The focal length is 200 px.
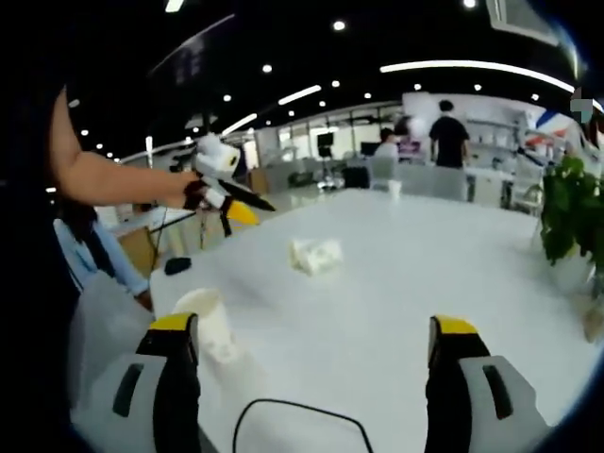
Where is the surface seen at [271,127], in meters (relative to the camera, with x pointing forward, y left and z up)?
(5.448, 1.234, 3.081)

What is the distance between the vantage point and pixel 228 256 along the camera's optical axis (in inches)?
23.05

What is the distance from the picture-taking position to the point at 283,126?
17.803 ft

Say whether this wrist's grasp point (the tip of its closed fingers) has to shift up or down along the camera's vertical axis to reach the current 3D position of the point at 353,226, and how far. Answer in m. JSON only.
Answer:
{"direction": "up", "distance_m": 0.067}

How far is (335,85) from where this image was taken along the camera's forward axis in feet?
11.80

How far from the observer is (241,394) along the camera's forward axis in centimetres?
18.7

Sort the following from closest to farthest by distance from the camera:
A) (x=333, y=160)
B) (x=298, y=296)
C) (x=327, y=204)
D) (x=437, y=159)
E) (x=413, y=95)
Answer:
(x=298, y=296) → (x=327, y=204) → (x=437, y=159) → (x=413, y=95) → (x=333, y=160)

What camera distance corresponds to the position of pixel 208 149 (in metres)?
0.30

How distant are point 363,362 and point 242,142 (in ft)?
20.56

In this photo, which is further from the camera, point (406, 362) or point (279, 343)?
point (279, 343)

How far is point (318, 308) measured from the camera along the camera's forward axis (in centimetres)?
34.7

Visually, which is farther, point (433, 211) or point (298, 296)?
point (433, 211)

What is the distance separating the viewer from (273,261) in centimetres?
52.8

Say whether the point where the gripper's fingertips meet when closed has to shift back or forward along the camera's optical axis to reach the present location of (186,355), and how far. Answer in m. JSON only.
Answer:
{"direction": "back", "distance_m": 0.065}

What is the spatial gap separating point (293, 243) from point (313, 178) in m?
5.58

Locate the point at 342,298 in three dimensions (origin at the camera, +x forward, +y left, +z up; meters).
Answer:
(0.363, -0.057, -0.132)

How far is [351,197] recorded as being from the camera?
3.514ft

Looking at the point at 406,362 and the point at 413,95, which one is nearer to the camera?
the point at 406,362

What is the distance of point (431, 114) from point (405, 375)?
5.28 meters

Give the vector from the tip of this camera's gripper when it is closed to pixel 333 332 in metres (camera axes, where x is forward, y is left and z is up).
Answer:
(0.160, -0.023, -0.109)

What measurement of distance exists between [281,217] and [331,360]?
71.7 cm

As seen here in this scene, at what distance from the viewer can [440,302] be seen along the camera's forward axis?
298 mm

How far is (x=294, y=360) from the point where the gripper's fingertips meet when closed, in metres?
0.18

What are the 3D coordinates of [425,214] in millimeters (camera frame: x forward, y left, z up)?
(719, -457, 59)

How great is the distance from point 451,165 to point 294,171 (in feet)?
14.48

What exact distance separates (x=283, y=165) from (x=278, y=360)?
18.523 ft

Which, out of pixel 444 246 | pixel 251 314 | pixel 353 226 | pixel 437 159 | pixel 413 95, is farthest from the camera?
pixel 413 95
